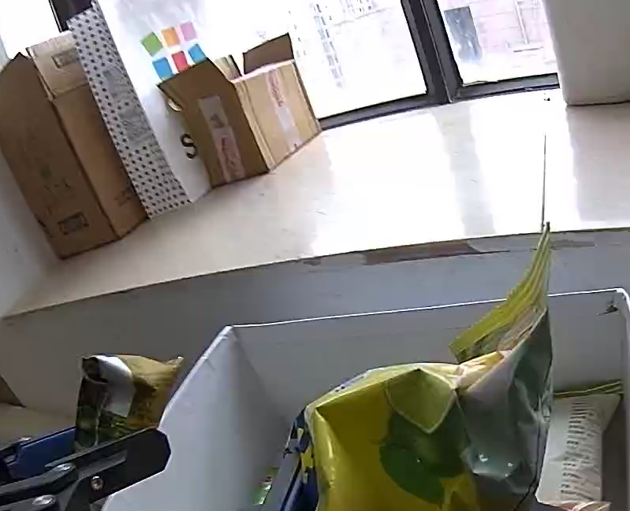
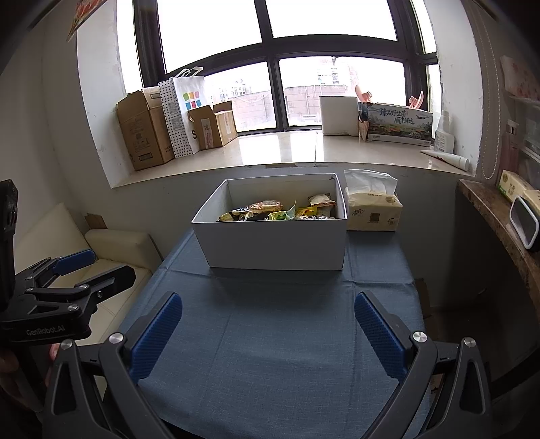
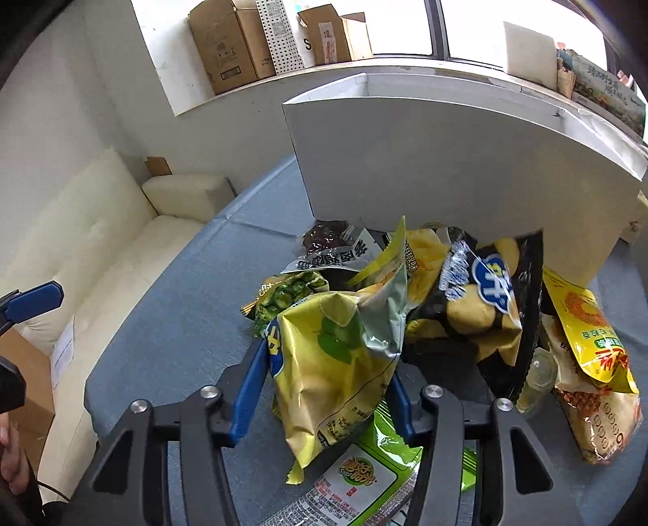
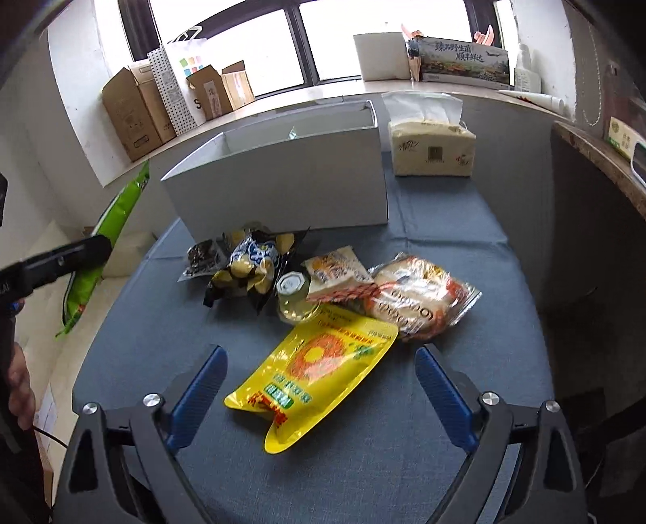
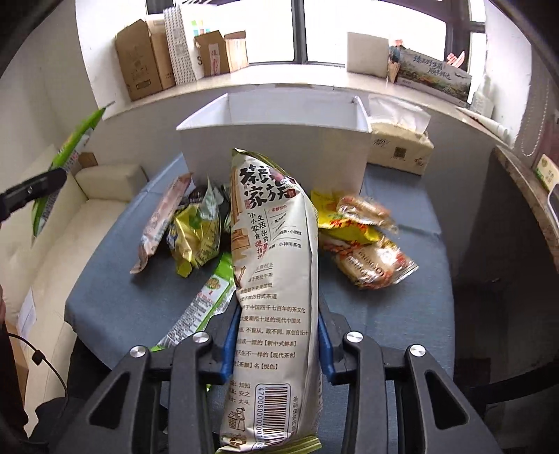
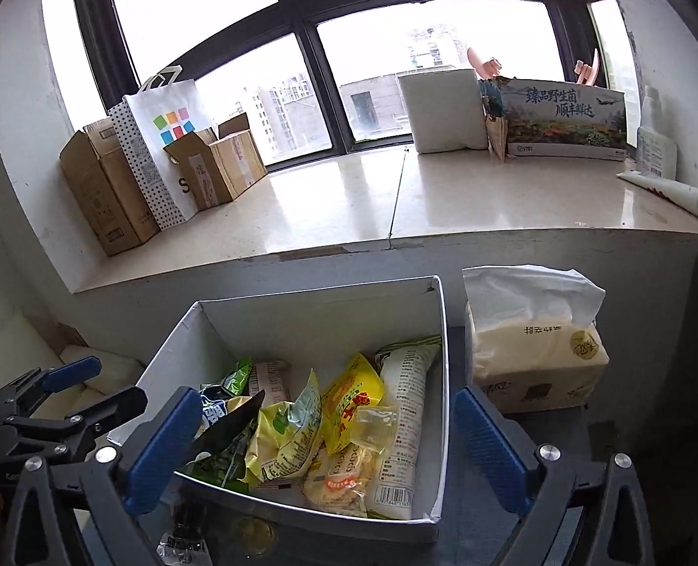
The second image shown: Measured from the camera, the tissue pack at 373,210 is 0.43 m away.
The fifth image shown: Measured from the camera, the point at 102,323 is 0.21 m away.
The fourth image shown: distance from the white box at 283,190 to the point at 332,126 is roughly 0.20 m
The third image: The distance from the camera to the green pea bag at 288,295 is 0.15 m.
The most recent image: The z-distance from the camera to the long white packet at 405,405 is 0.24 m.
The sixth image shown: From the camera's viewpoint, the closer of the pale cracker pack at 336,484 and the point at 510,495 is the point at 510,495.
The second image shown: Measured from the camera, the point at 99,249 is 0.97 m away.
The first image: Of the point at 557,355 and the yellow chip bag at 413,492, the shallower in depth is the yellow chip bag at 413,492.
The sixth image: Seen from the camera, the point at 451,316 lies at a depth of 0.36 m.
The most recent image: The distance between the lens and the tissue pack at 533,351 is 0.22 m.
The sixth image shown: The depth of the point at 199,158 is 0.64 m.
